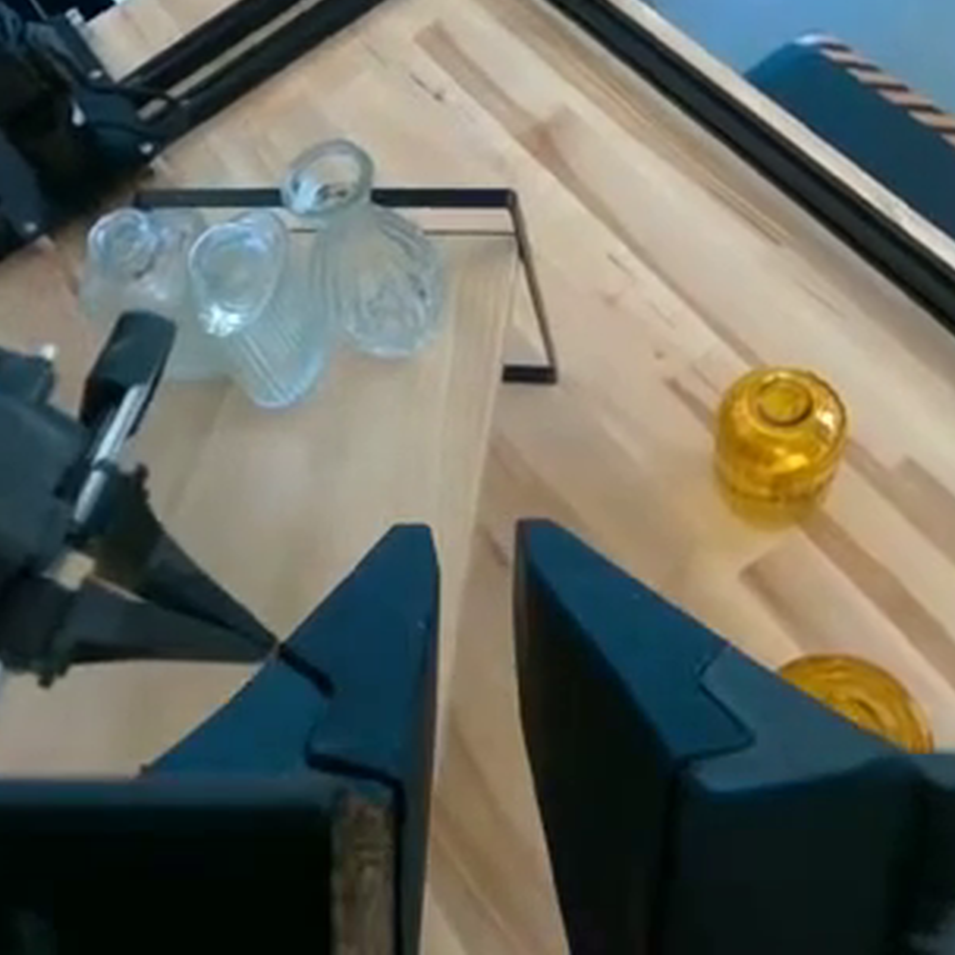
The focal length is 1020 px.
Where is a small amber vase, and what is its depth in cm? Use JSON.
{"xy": [783, 419], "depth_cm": 47.6}
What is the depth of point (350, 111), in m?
0.768
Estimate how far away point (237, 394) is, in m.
0.501
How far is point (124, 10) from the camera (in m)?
0.892
